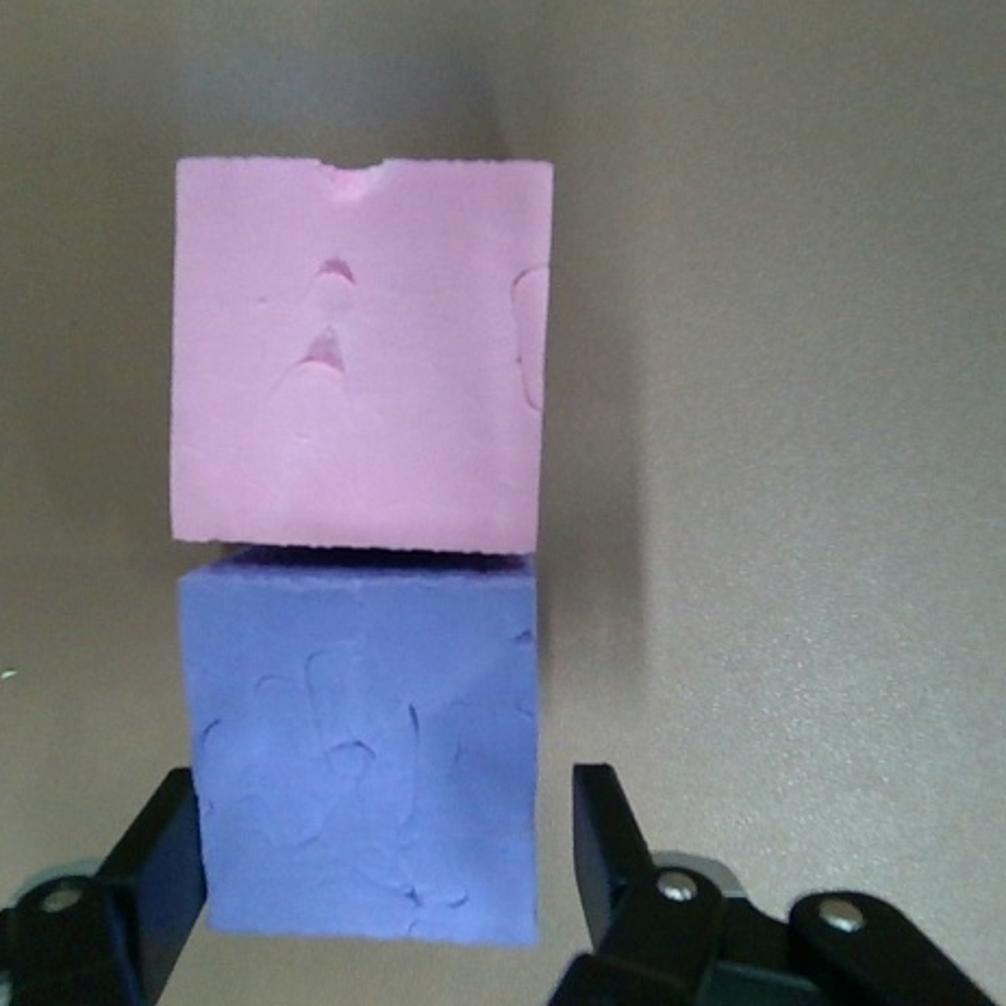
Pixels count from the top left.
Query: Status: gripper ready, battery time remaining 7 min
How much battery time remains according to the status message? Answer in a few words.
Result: 7 min
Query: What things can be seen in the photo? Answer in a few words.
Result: pink block, blue block, black gripper fingers
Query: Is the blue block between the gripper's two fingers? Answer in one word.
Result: Yes
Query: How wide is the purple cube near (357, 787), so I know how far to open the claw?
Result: 0.058 m
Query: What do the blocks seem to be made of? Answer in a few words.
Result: soft foam
